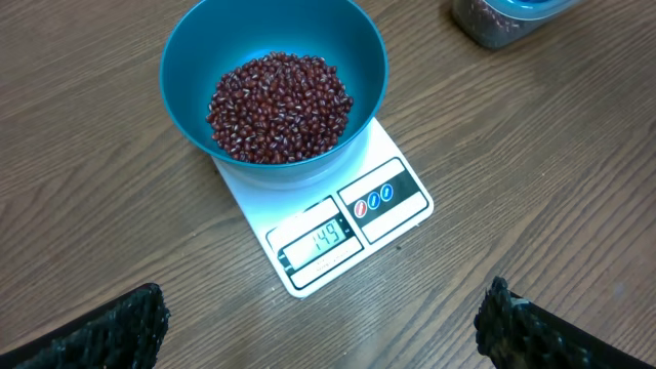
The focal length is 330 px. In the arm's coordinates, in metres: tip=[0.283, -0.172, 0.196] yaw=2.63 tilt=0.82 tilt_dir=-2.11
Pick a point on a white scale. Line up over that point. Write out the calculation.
White scale: at (324, 216)
Where the gripper would land: (320, 308)
Gap right in the image ≈ 0.002 m
Gap up in the image ≈ 0.076 m
Image right, in the arm's axes = (cos(yaw), sin(yaw)) = (cos(2.63), sin(2.63)) = (-0.872, 0.490)
Image up, in the arm's axes = (-sin(yaw), cos(yaw)) = (-0.490, -0.872)
Move = gap right × image right + gap up × image up = 0.002 × (-0.872, 0.490) + 0.076 × (-0.490, -0.872) = (-0.039, -0.065) m
Target = tip + move = (0.283, -0.172) + (-0.039, -0.065) = (0.244, -0.237) m
Length of the move = √((-0.039)² + (-0.065)²) = 0.076 m
Lined up before the move (within 0.02 m)? 0.076 ≥ 0.02, so no
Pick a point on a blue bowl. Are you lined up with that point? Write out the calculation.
Blue bowl: at (229, 31)
Where the gripper would land: (320, 308)
Gap right in the image ≈ -0.084 m
Gap up in the image ≈ 0.226 m
Image right, in the arm's axes = (cos(yaw), sin(yaw)) = (cos(2.63), sin(2.63)) = (-0.872, 0.490)
Image up, in the arm's axes = (-sin(yaw), cos(yaw)) = (-0.490, -0.872)
Move = gap right × image right + gap up × image up = -0.084 × (-0.872, 0.490) + 0.226 × (-0.490, -0.872) = (-0.037, -0.238) m
Target = tip + move = (0.283, -0.172) + (-0.037, -0.238) = (0.246, -0.410) m
Length of the move = √((-0.037)² + (-0.238)²) = 0.241 m
Lined up (within 0.02 m)? 0.241 ≥ 0.02, so no
